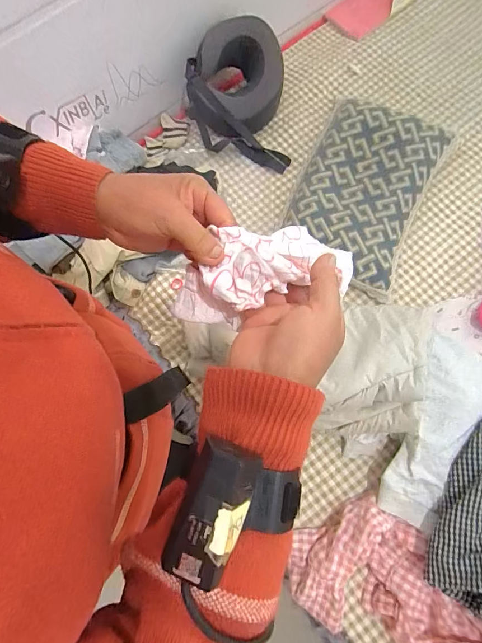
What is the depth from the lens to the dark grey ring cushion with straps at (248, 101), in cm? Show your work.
Opposite edges: (253, 15), (262, 167)
True size across the line of sight ≈ 36.8 cm
Apparent size = √((262 − 253)² + (167 − 15)²) = 152 px
Focal length ≈ 340 px
Depth = focal length × true size ÷ apparent size = 340 × 36.8 ÷ 152 = 82.3 cm
